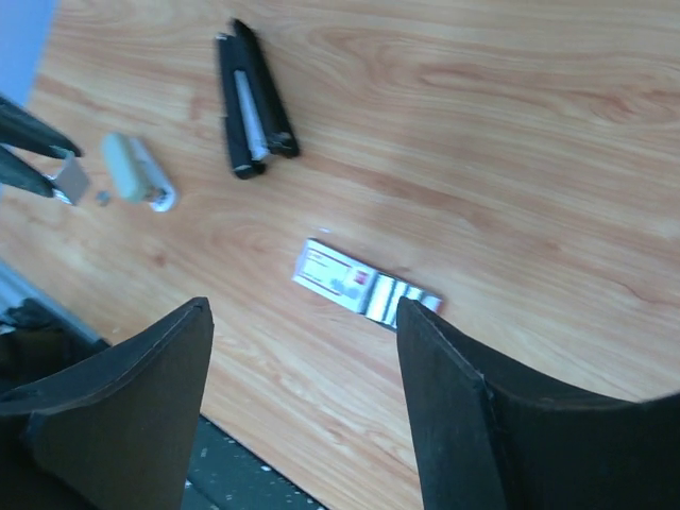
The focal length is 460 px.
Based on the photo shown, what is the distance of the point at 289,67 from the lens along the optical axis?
1.404ft

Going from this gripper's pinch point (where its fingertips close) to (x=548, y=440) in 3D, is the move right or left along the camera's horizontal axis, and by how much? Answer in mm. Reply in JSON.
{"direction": "right", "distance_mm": 42}

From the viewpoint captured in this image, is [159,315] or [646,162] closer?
[646,162]

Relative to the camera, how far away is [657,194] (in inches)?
11.94

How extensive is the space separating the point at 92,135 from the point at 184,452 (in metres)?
0.547

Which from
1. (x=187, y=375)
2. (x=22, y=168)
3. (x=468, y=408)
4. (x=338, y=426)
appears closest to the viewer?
(x=468, y=408)

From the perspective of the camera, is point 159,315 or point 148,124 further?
point 148,124

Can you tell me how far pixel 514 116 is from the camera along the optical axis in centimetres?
34.2

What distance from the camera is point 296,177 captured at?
415 millimetres

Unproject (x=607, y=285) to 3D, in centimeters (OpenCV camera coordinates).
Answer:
(17.4, 2.0, 31.1)

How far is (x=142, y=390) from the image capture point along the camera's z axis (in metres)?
0.084

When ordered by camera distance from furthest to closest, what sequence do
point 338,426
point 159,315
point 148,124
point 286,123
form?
point 148,124, point 159,315, point 286,123, point 338,426

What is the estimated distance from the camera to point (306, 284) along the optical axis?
390 mm

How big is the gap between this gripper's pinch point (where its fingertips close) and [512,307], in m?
0.232

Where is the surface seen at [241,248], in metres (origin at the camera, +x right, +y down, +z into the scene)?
(-0.095, -0.007, 0.434)

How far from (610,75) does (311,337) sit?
29.2cm

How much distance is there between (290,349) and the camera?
0.403 metres

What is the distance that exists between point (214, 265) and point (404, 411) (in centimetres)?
22.6

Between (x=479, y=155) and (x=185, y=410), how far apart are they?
0.301m

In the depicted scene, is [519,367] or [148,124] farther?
[148,124]

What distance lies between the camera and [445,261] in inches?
13.96

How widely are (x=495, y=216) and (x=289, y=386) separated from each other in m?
0.222

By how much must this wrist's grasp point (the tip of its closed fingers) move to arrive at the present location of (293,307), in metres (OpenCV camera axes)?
(-0.024, 0.030, 0.257)

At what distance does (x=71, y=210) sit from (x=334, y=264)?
380mm

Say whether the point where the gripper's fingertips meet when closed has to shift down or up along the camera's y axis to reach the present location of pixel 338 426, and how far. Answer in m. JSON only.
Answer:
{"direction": "down", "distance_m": 0.125}

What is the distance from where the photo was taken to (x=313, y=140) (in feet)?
1.347

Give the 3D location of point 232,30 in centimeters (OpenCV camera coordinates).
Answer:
(-10.4, -21.7, 42.9)
